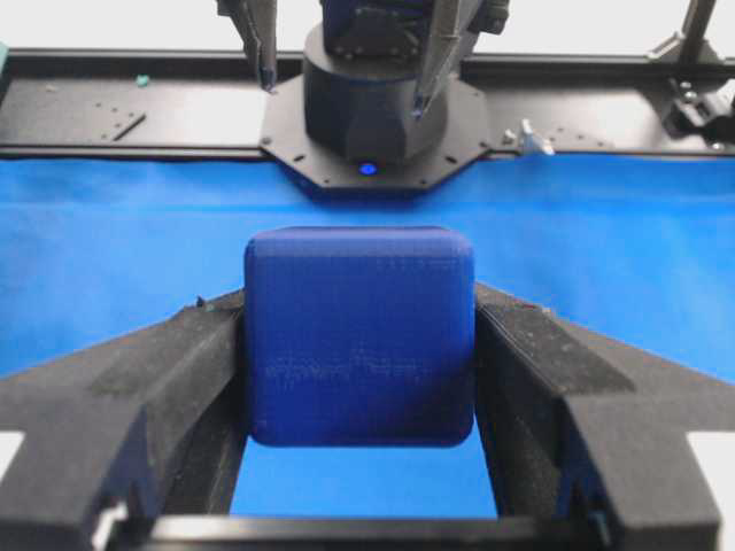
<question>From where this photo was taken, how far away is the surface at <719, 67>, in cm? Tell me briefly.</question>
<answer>The surface at <719, 67> appears at a camera distance of 73.3 cm.</answer>
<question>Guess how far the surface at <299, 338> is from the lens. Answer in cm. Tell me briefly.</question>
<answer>The z-distance from the camera to the surface at <299, 338> is 13.6 cm.</answer>
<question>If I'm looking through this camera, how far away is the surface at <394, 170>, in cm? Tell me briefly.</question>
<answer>The surface at <394, 170> sits 59.9 cm from the camera.</answer>
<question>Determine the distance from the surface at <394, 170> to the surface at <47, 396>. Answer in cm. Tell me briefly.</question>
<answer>From the surface at <394, 170> to the surface at <47, 396> it is 51.9 cm.</answer>
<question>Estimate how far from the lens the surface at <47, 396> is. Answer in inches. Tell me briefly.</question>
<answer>In this image, the depth of the surface at <47, 396> is roughly 3.7 in.</answer>
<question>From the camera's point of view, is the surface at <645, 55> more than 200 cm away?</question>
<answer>no</answer>
